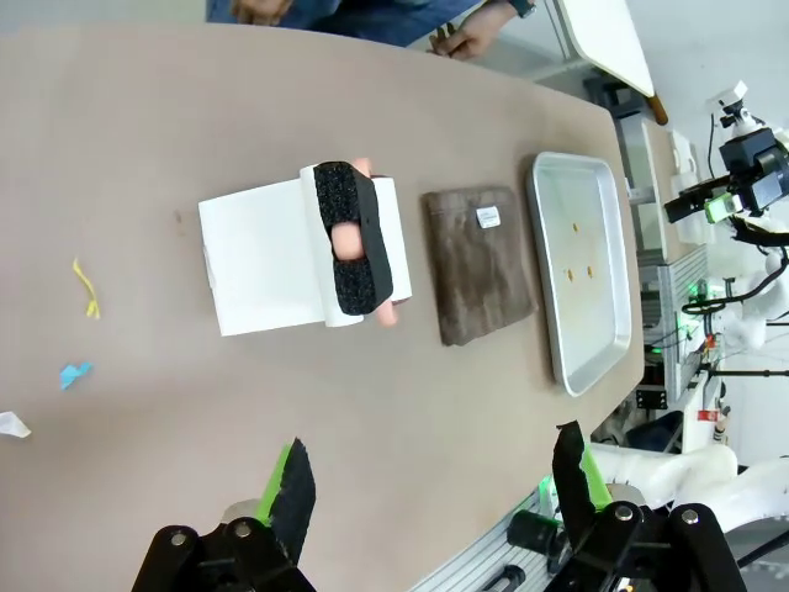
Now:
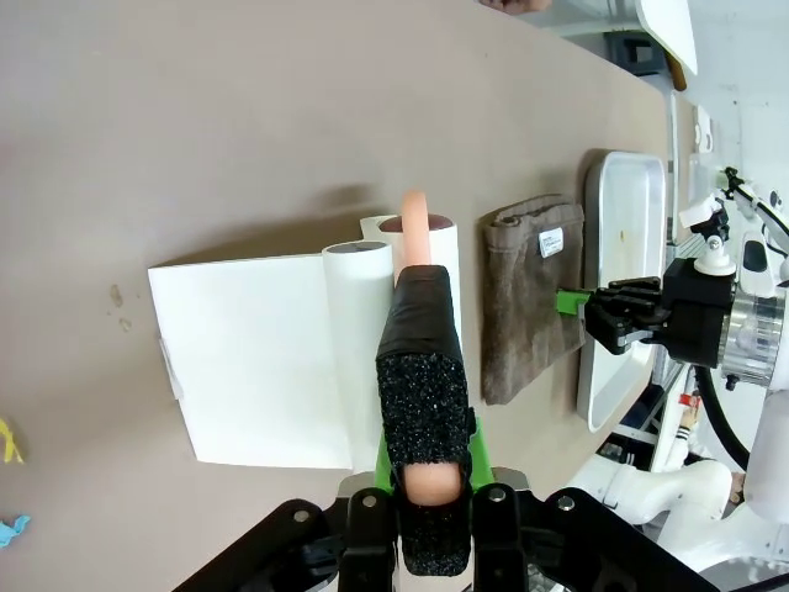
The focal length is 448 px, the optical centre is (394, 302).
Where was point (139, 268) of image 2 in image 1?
[193, 202]
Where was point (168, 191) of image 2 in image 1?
[211, 162]
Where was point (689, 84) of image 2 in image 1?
[669, 116]
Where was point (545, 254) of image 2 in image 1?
[484, 226]
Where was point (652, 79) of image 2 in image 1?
[635, 119]
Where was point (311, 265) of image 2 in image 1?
[293, 183]
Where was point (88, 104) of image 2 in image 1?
[164, 110]
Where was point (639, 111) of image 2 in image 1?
[580, 125]
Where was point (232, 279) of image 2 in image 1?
[249, 199]
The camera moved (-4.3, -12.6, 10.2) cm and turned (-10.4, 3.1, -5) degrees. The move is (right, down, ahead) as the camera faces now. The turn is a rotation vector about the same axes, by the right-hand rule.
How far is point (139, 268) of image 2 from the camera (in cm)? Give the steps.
Match in image 1: (193, 202)
Lens distortion: too large to triangulate
Depth by eye ≈ 18.0 cm
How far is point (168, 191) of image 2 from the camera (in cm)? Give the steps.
Match in image 1: (211, 162)
Lens distortion: too large to triangulate
Depth by eye ≈ 18.3 cm
